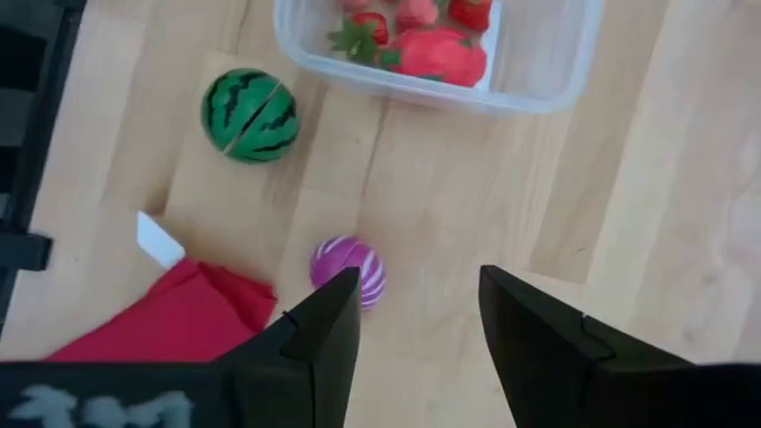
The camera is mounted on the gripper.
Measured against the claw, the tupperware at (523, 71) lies right.
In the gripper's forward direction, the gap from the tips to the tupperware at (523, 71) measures 22 cm.
